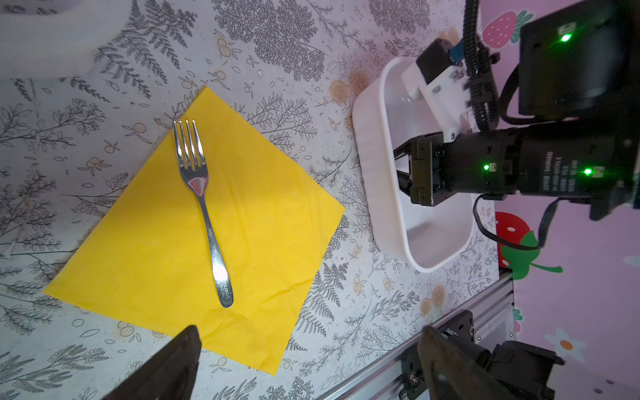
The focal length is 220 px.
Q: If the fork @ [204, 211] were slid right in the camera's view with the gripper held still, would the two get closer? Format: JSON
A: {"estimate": "yes"}
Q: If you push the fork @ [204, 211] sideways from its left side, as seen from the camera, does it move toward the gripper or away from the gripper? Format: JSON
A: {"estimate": "toward the gripper"}
